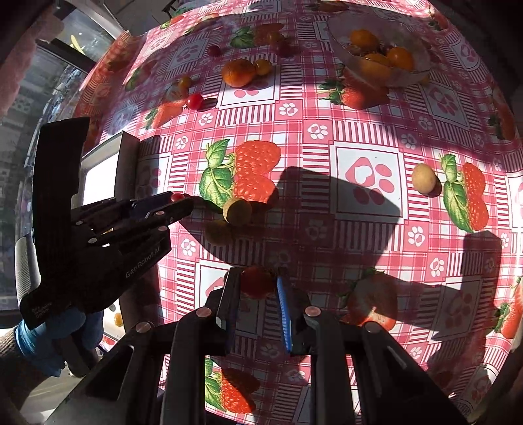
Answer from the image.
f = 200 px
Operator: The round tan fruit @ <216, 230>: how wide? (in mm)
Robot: 24 millimeters
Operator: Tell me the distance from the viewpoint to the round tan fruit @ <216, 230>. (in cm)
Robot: 17.4 centimeters
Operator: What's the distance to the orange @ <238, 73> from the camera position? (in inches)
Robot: 6.8 inches
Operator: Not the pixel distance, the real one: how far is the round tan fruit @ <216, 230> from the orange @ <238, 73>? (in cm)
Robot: 17.1 centimeters
